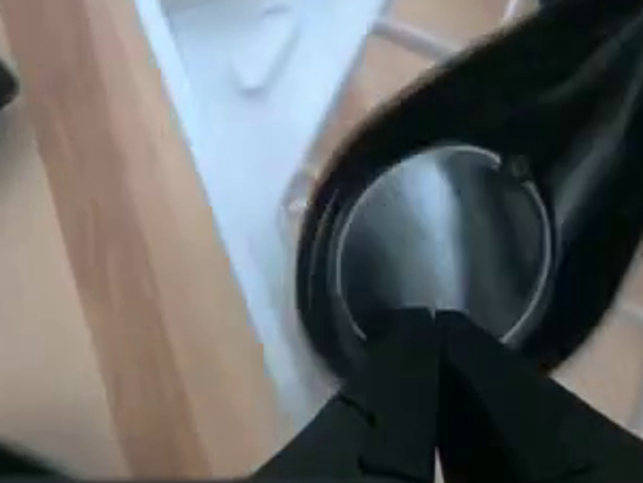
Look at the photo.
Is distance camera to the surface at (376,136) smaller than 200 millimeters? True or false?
true
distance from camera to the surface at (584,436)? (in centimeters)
It's roughly 6.5 centimeters from the lens.
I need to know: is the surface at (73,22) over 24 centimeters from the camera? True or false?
true
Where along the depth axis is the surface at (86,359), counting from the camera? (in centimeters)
Its depth is about 25.9 centimeters.
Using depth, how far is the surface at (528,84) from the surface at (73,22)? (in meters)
approx 0.251 meters
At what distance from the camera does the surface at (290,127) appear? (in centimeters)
Roughly 13.2 centimeters from the viewpoint.
